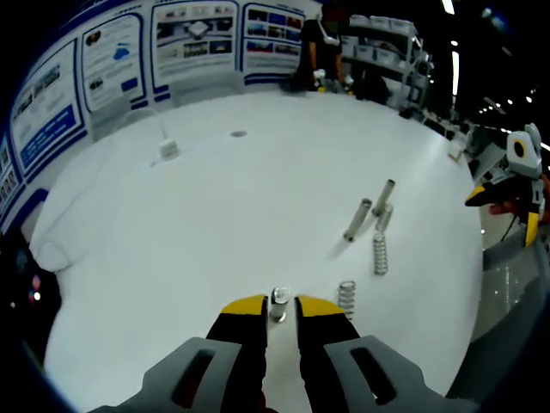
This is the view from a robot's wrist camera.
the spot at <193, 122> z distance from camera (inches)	19.1
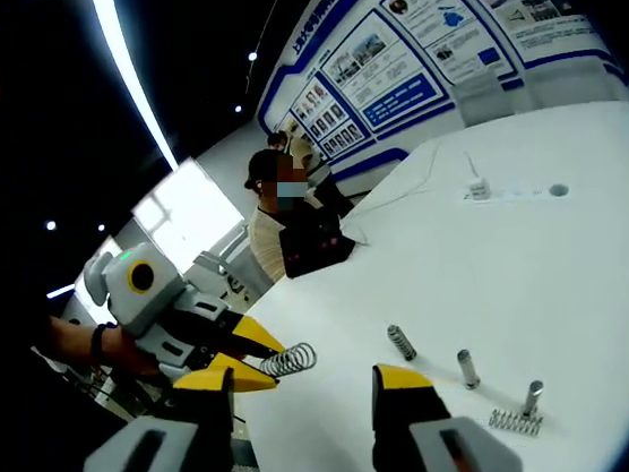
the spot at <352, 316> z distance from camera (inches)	14.6
